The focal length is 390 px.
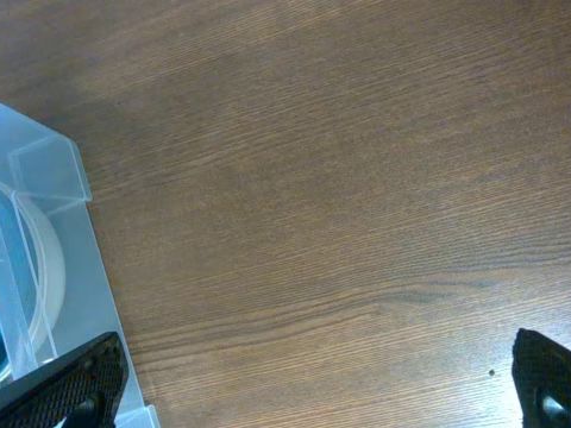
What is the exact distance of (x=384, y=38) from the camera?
1.147ft

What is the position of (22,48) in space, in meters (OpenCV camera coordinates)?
(-0.278, -0.176, 0.423)

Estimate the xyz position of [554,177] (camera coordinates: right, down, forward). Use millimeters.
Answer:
(231, -31, 313)

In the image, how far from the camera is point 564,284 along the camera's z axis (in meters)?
0.306

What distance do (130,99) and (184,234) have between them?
149mm

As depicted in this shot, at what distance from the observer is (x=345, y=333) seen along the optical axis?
1.110 ft

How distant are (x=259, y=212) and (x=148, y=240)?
113 mm

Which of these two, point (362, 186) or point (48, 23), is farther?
point (48, 23)

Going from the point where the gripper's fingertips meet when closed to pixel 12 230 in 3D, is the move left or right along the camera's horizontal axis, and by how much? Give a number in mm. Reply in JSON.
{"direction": "left", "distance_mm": 204}

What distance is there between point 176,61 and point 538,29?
33.7 cm

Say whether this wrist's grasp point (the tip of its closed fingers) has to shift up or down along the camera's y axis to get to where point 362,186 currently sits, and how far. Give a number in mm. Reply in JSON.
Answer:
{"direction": "up", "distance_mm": 60}

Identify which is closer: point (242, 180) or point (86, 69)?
point (242, 180)

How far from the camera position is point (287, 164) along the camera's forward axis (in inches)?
14.12

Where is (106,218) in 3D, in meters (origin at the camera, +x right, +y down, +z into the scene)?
(-0.175, 0.004, 0.390)

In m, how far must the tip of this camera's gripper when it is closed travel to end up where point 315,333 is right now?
0.260

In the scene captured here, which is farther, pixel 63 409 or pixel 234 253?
pixel 234 253

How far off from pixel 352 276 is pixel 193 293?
0.490ft

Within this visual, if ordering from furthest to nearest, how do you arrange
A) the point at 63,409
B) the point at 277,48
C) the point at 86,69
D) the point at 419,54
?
the point at 86,69 → the point at 277,48 → the point at 419,54 → the point at 63,409

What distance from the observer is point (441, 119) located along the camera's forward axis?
33.5 cm

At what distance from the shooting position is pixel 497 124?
325 mm

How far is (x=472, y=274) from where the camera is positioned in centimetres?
32.1

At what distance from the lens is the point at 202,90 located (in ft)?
1.248

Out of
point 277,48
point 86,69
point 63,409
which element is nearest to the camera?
point 63,409

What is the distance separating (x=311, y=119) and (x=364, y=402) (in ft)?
0.844

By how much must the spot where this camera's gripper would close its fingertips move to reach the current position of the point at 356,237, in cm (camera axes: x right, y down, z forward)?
(5.8, -1.4, 24.8)

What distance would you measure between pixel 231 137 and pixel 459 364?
0.945ft

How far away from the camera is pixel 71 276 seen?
374 mm
